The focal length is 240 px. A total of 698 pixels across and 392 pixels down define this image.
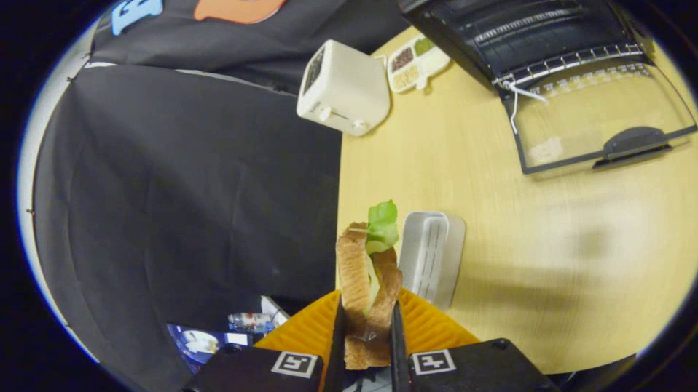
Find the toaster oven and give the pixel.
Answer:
(536, 35)

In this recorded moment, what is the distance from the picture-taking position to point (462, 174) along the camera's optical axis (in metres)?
0.277

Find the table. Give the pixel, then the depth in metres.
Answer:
(551, 252), 0.166 metres

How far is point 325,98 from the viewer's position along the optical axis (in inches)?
13.94

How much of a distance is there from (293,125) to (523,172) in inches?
31.00

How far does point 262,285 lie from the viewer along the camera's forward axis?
0.821m

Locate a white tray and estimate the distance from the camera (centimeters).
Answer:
[431,252], 31.0 centimeters

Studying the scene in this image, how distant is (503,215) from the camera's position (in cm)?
22.3

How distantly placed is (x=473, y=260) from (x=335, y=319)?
0.209 metres

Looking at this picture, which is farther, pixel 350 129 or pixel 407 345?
pixel 350 129

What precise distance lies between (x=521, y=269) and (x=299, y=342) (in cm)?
23.5

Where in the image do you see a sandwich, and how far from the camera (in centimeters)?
[369,281], 12.4 centimeters

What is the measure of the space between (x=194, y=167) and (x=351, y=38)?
68.2cm

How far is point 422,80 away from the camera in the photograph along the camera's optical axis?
0.355 meters

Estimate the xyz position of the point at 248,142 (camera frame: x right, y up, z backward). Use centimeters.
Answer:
(-35.9, 21.3, -75.4)

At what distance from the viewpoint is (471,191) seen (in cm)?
26.2

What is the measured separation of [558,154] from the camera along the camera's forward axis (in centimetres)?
17.2

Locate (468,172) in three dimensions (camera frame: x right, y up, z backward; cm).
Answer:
(15.1, 3.5, -26.9)

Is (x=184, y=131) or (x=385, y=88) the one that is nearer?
(x=385, y=88)

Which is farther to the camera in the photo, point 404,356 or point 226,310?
point 226,310

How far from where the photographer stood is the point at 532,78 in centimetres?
17.9
